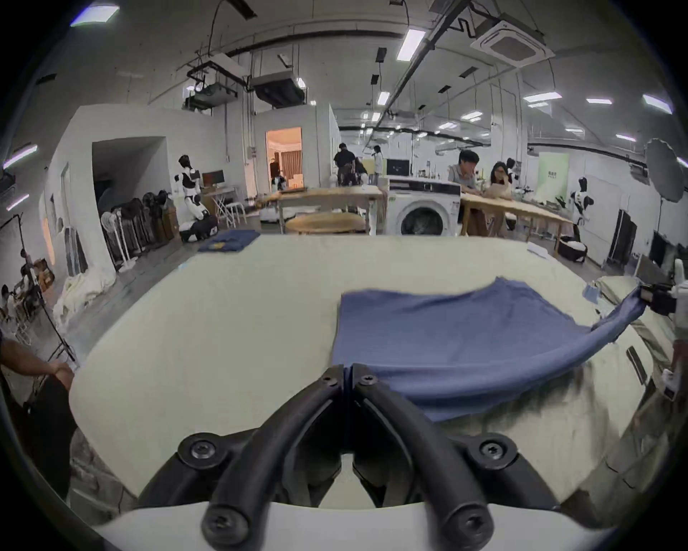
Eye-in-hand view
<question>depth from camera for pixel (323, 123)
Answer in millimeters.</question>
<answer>approx. 4918 mm</answer>
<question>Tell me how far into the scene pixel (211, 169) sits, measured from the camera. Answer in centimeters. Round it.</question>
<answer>approx. 426 cm</answer>
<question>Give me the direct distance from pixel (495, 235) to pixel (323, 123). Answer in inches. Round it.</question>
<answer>approx. 217 in</answer>
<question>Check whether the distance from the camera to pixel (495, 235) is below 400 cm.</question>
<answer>yes</answer>
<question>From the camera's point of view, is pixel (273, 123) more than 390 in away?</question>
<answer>no</answer>
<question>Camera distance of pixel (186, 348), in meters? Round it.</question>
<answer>approx. 0.34 m</answer>
